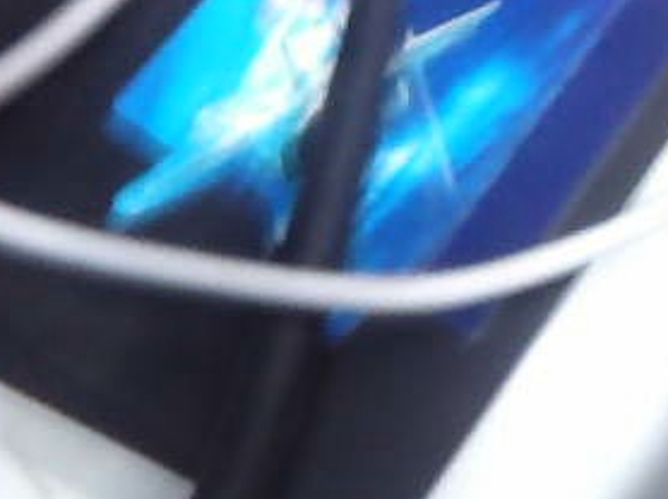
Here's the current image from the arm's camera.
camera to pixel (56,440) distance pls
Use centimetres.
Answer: Around 13.6 cm.
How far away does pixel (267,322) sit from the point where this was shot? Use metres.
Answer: Around 0.129 m.
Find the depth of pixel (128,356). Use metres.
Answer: Around 0.134 m.
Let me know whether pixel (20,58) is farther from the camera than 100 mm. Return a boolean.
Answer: True
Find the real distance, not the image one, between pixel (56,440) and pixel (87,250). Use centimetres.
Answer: Around 2.4 cm.
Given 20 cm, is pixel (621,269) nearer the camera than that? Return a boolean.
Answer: True
